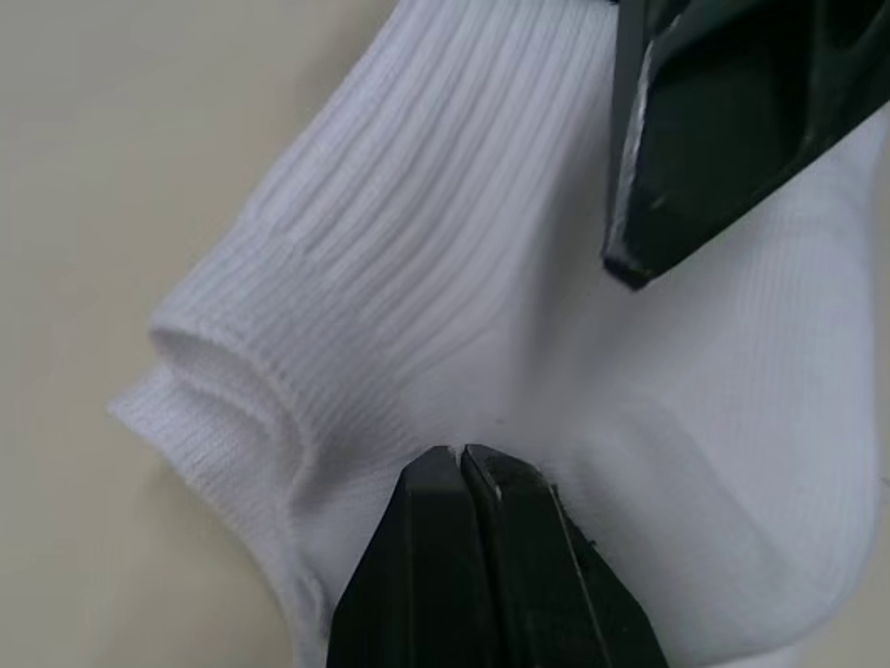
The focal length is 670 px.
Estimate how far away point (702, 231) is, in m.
0.07
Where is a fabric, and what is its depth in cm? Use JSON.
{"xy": [406, 295], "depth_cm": 8.8}
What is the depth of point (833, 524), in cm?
6.2
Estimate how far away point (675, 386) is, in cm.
7.4
